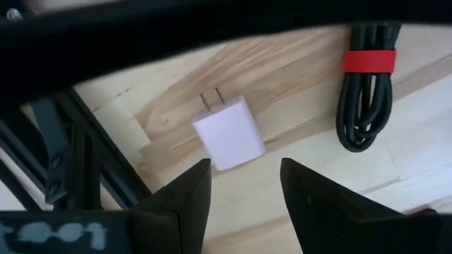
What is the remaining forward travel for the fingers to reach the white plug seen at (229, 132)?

Around 6.3 cm forward.

